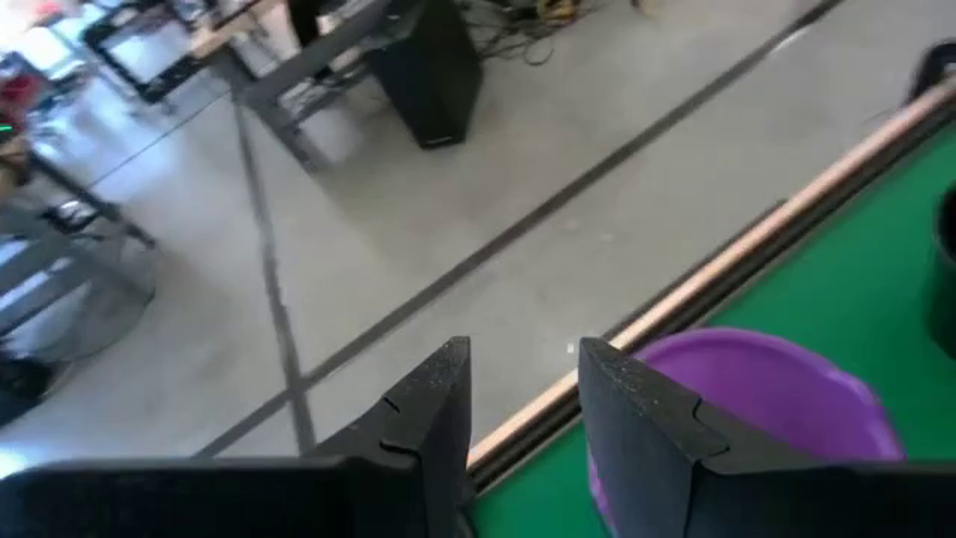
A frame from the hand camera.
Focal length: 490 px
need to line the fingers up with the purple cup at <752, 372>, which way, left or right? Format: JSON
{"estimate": "right"}
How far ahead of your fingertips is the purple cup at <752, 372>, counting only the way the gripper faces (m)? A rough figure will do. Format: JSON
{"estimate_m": 0.20}
